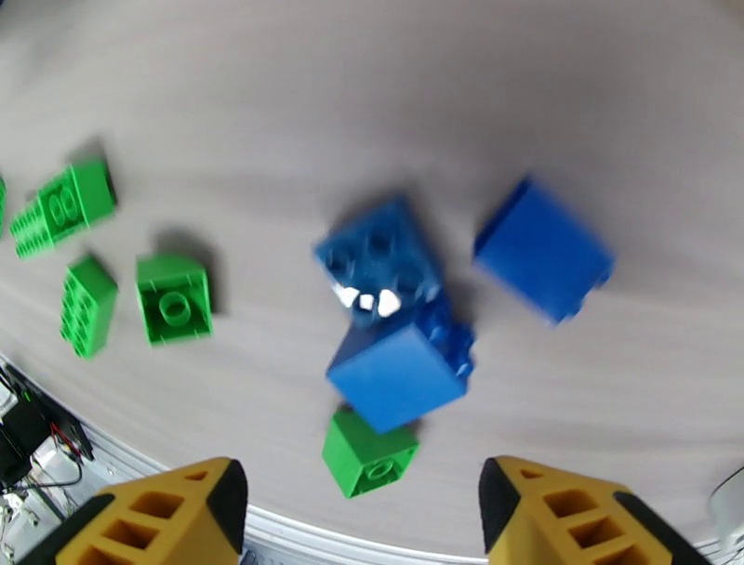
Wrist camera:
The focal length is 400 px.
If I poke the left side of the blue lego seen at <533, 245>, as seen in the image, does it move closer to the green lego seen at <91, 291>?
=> No
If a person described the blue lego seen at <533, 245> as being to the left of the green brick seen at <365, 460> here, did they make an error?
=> Yes
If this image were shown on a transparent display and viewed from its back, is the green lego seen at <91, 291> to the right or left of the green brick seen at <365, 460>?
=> Right
